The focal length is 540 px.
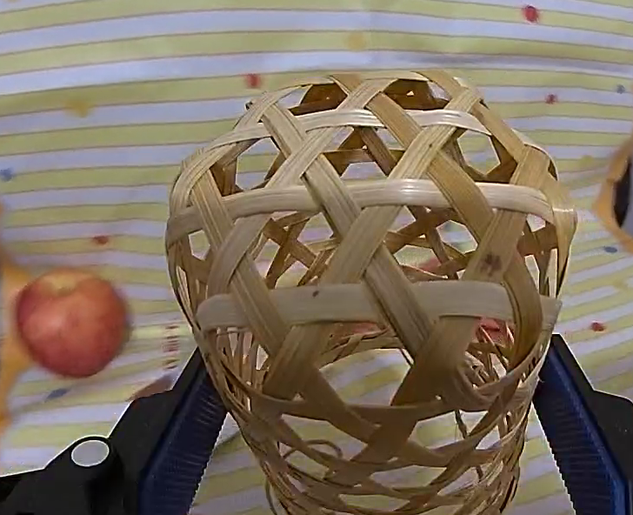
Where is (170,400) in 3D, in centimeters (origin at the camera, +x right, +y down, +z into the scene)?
(-2.7, 2.6, 9.4)

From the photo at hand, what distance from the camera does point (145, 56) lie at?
297 mm

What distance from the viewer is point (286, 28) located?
1.036 ft

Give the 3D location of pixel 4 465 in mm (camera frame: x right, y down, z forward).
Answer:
(-198, 133, 278)

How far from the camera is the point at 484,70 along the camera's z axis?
37.7cm

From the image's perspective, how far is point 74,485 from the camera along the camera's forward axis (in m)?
0.069

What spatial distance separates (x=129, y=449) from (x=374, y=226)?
0.054 metres

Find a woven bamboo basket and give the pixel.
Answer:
(376, 305)

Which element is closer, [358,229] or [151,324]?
[358,229]

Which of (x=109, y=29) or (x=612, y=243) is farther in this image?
(x=612, y=243)

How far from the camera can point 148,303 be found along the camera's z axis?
0.391 m

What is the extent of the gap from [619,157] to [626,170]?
3.1cm

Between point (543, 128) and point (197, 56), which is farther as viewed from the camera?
point (543, 128)

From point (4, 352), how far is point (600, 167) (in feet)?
1.813

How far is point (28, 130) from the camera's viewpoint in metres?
0.301

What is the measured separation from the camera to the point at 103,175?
12.93 inches

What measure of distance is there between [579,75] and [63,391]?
1.559ft

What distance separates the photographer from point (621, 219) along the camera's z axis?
51.3 centimetres
